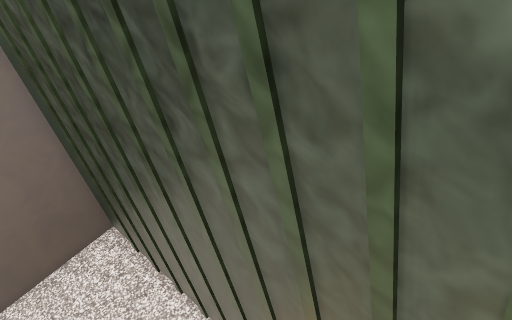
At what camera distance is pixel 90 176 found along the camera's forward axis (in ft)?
4.201

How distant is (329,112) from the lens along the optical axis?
35.4 cm

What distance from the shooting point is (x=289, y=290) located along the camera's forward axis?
66.7 centimetres

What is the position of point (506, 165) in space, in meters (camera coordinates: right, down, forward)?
(0.139, 0.003, 0.265)

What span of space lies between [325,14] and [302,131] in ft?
0.394

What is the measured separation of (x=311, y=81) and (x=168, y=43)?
179 mm

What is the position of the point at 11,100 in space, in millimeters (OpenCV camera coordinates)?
(-616, -150, 1206)

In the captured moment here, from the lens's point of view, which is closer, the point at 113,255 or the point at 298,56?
the point at 298,56

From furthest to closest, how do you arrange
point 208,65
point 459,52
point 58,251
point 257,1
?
point 58,251
point 208,65
point 257,1
point 459,52

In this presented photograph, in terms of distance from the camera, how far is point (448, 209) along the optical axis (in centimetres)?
32.2

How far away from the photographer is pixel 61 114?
1096 millimetres

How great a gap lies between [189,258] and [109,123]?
0.331 m

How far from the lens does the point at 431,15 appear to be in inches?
9.56

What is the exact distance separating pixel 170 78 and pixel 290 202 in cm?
19.1

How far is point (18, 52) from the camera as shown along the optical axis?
1.013 m

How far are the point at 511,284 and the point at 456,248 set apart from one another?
0.040 meters

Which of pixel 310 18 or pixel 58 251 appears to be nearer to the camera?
pixel 310 18

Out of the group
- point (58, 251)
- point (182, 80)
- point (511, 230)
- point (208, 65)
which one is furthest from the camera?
point (58, 251)

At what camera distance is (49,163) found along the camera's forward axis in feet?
4.426

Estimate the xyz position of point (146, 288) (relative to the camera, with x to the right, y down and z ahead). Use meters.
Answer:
(-0.320, 0.375, 1.399)

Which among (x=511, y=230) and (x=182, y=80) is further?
(x=182, y=80)

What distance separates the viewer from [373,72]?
0.940ft

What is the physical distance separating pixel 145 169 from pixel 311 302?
390 mm
